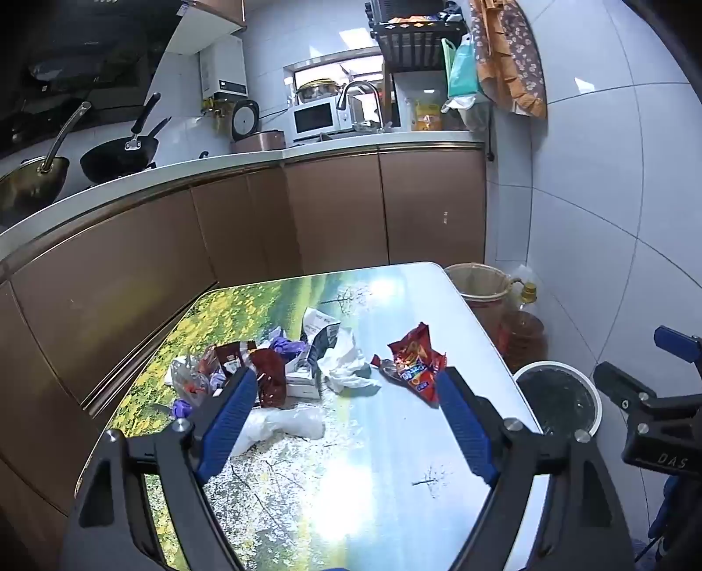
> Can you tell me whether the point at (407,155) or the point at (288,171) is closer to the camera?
point at (407,155)
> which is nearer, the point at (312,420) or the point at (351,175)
point at (312,420)
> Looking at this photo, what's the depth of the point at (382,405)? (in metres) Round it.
0.28
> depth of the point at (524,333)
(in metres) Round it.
0.67
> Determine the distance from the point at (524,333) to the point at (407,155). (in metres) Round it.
0.82
